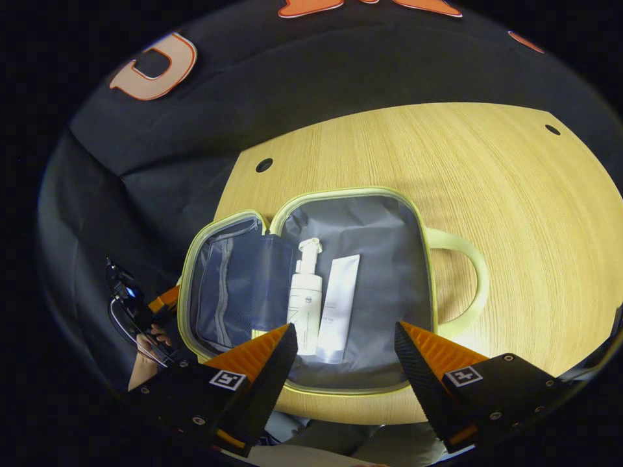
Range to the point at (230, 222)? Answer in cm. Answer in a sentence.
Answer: It's roughly 40.7 centimetres from the lens.
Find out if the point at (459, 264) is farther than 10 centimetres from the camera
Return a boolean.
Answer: True
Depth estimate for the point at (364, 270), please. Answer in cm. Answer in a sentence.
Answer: I'd say 29.4 centimetres.
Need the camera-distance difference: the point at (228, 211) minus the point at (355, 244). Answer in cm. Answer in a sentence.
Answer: Depth difference is 22.9 centimetres.
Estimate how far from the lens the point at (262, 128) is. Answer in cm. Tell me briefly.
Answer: Approximately 51.1 centimetres.
